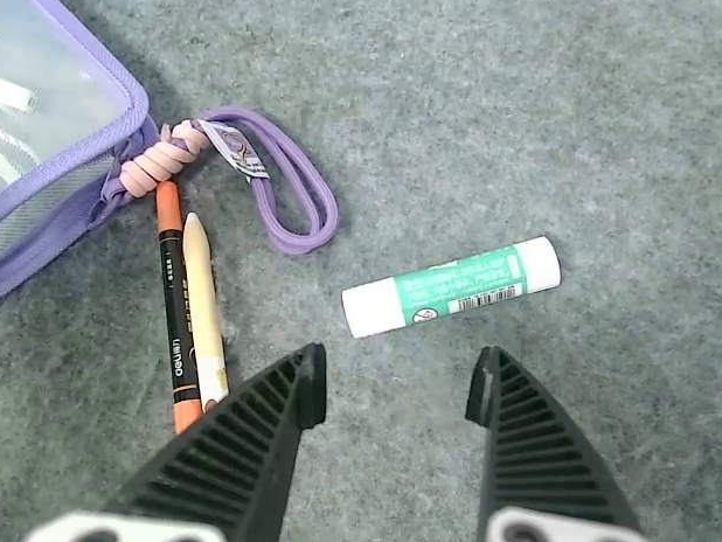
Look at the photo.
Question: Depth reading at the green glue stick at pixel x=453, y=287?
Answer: Roughly 199 mm from the viewpoint.

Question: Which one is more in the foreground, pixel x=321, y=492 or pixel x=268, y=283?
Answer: Pixel x=321, y=492 is nearer.

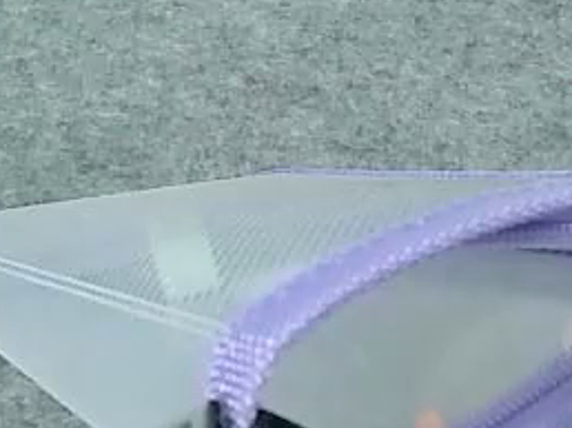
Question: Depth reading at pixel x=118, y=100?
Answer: Roughly 369 mm from the viewpoint.

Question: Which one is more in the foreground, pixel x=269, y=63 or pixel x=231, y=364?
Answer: Pixel x=231, y=364 is nearer.

